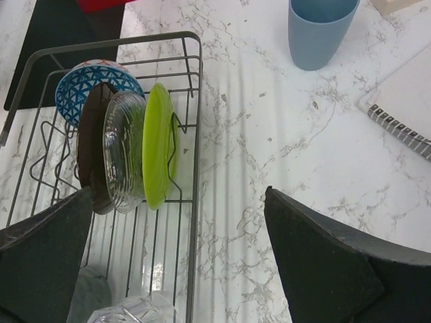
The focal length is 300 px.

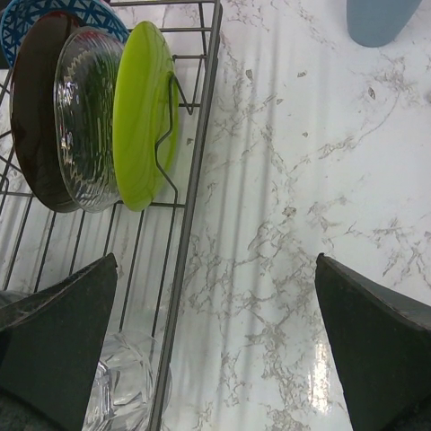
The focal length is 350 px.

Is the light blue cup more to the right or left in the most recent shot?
right
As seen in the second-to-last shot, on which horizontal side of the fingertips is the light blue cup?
right
